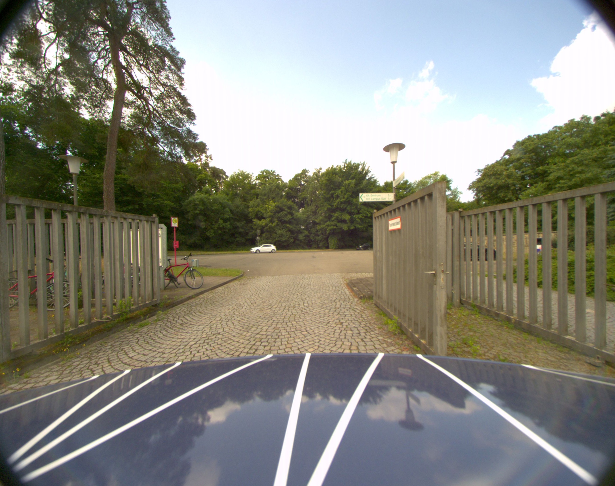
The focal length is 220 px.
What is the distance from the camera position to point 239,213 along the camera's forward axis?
1835 inches

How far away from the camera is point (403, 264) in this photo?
3405 millimetres

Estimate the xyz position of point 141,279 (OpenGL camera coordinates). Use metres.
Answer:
(-3.85, -0.79, -4.98)

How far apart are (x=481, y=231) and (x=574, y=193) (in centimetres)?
3302

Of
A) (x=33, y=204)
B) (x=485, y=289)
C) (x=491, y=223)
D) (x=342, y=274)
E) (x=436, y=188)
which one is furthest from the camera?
(x=436, y=188)

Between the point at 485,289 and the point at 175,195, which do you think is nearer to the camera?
the point at 485,289

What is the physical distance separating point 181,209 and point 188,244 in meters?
6.47

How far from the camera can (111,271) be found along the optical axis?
165 inches

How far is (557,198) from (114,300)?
39.9 m

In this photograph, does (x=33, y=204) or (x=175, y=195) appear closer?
(x=33, y=204)

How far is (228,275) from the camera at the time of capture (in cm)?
1116

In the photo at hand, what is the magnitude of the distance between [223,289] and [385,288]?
22.0 ft

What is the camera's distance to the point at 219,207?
38635 mm

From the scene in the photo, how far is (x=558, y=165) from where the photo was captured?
30.9 metres

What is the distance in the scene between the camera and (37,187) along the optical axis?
27393 mm

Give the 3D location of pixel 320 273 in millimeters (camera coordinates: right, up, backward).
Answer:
(642, -1559, -12133)

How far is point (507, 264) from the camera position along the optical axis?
12.7 feet

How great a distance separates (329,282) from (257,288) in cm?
303

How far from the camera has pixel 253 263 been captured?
62.5 ft

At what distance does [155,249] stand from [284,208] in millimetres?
41800

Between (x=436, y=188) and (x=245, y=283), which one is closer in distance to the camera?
(x=245, y=283)

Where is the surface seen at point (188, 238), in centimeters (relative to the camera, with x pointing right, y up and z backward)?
(-2559, 140, -4612)

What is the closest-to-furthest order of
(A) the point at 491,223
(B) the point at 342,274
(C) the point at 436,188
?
1. (A) the point at 491,223
2. (B) the point at 342,274
3. (C) the point at 436,188
